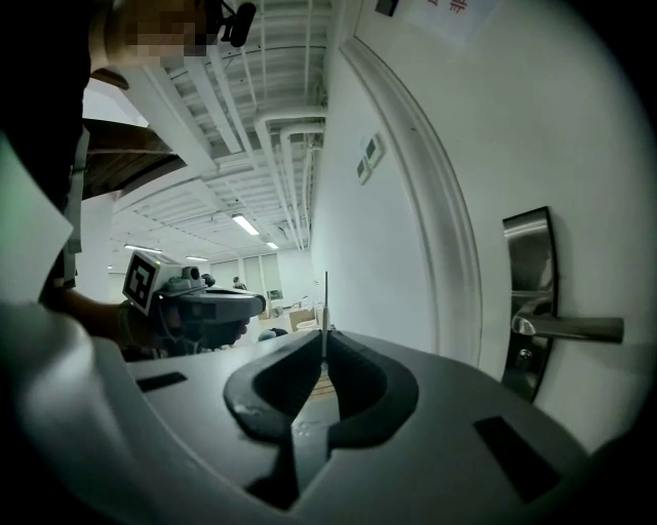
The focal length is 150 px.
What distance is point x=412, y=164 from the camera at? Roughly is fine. It's 29 centimetres away.
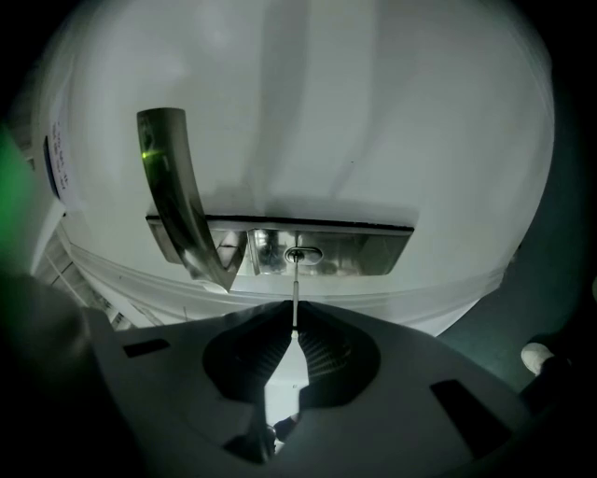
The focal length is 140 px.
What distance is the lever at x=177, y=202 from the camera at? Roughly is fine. It's 6 centimetres away.
